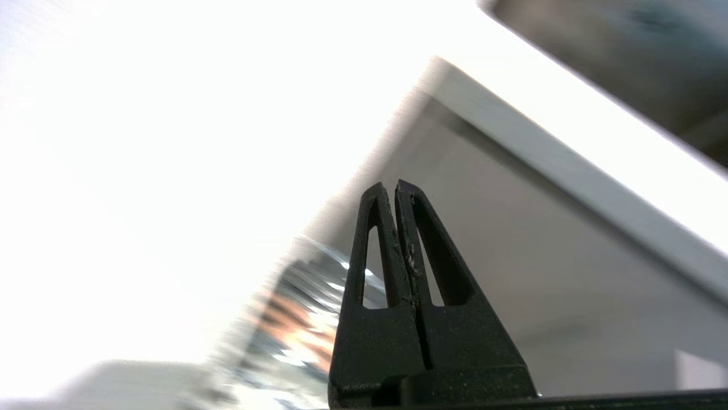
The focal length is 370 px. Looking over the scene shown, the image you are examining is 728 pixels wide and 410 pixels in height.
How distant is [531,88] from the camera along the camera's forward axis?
329mm
